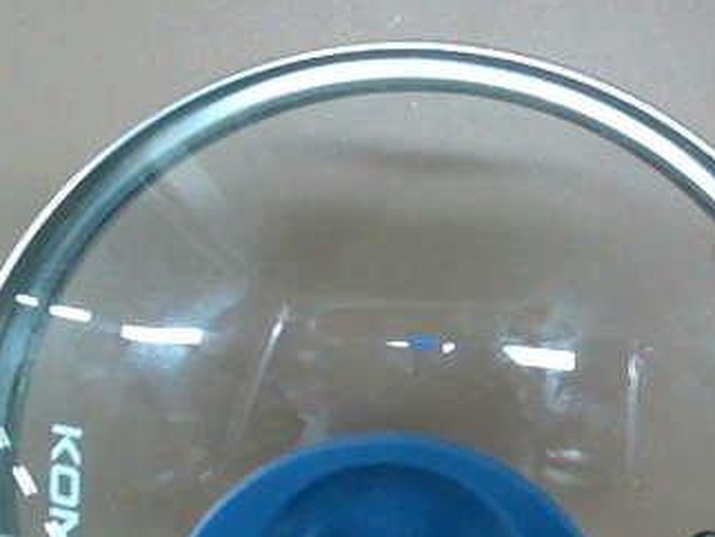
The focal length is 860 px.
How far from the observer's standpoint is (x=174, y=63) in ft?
1.032

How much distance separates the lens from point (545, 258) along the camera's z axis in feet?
1.018

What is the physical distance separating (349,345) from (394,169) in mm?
65

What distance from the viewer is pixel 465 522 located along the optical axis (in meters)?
0.123

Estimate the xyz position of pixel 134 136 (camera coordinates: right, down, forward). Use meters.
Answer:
(-0.041, -0.025, 0.166)

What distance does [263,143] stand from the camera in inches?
12.17

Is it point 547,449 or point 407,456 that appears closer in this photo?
point 407,456

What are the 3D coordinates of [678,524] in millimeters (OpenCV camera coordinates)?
(121, 97, 313)

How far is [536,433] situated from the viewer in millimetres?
310

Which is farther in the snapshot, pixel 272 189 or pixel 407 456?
pixel 272 189

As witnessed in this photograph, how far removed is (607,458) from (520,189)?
4.11 inches

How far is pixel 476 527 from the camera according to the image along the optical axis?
0.403ft

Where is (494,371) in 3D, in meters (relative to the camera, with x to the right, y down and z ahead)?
(0.050, 0.037, 0.310)

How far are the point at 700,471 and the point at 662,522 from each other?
0.94 inches

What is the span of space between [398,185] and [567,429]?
0.356ft

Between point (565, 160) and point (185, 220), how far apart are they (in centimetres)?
13.6

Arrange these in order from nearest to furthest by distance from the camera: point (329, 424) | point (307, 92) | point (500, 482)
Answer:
point (500, 482) < point (307, 92) < point (329, 424)

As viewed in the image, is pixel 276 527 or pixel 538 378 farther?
pixel 538 378

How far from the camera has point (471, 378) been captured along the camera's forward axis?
1.016ft

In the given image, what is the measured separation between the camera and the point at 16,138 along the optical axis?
32.4 cm

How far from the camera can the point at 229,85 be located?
0.167 m

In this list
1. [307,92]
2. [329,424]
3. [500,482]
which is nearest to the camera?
[500,482]

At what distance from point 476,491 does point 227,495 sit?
36 mm
